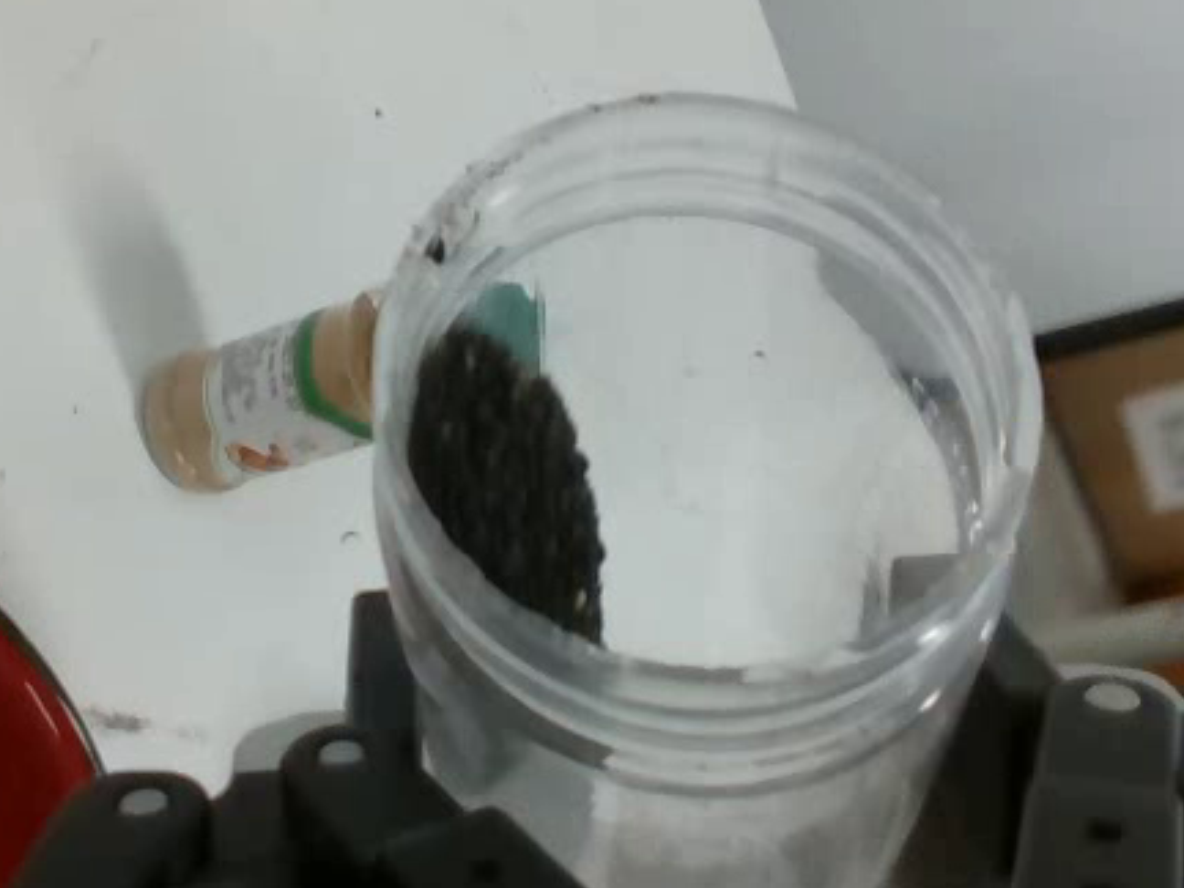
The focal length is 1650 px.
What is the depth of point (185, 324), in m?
0.440
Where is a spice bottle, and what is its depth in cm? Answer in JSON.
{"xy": [278, 398], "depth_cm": 39.3}
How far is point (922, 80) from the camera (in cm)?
111.9
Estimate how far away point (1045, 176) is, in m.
1.133
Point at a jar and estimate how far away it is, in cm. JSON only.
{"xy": [746, 327], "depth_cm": 18.0}
